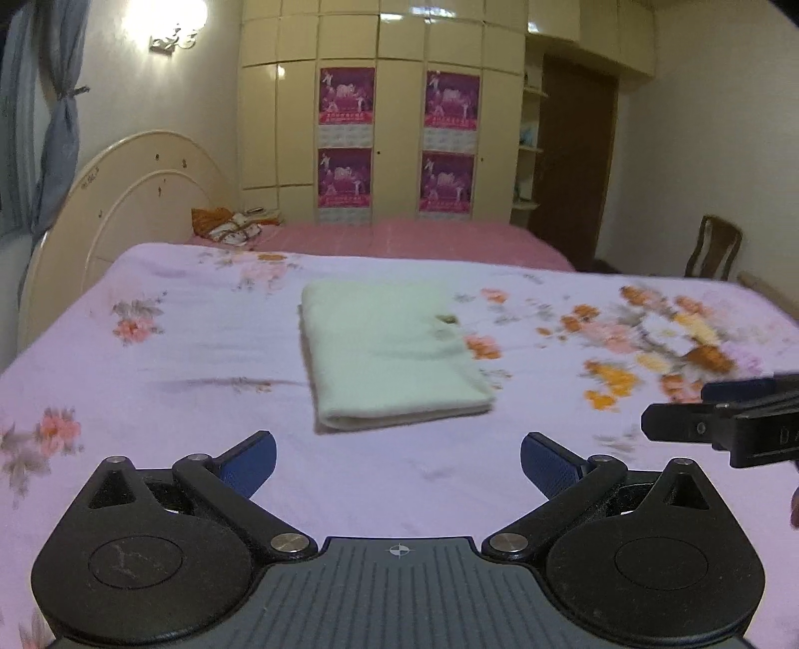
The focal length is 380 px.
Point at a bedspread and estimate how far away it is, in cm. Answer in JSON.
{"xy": [179, 357], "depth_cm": 40.0}
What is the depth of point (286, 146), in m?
2.243
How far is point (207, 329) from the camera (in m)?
0.456
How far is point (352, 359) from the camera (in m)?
0.399
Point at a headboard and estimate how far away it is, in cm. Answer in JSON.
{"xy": [137, 192], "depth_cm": 110.7}
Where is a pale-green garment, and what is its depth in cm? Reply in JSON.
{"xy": [392, 359], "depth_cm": 40.4}
